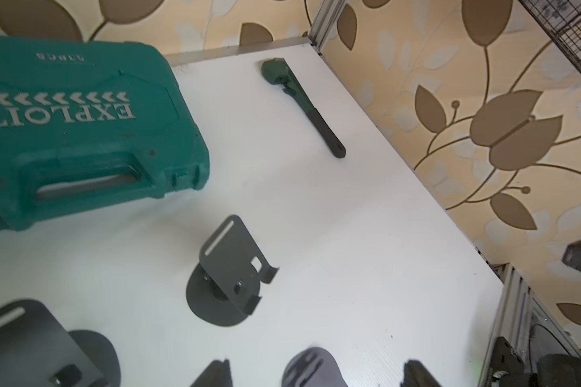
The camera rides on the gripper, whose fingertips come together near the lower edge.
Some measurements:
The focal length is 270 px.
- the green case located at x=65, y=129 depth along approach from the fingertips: 21 cm
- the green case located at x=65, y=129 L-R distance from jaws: Left by 25 cm
